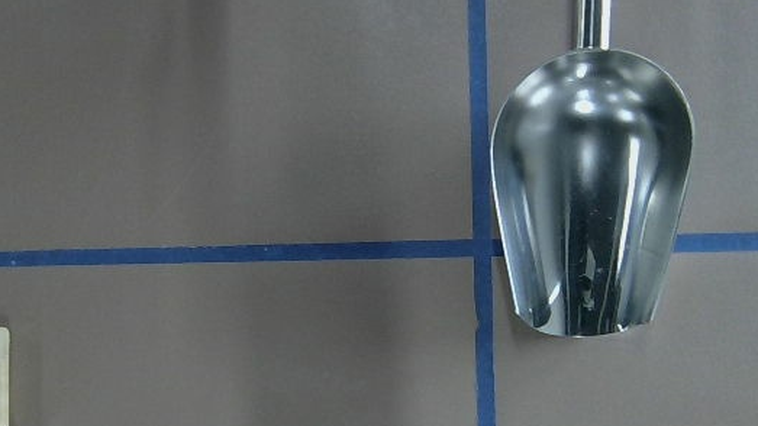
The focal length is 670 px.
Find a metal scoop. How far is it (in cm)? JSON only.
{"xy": [592, 145], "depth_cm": 33.8}
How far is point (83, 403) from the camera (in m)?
0.409
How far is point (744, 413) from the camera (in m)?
0.354
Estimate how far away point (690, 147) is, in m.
0.332
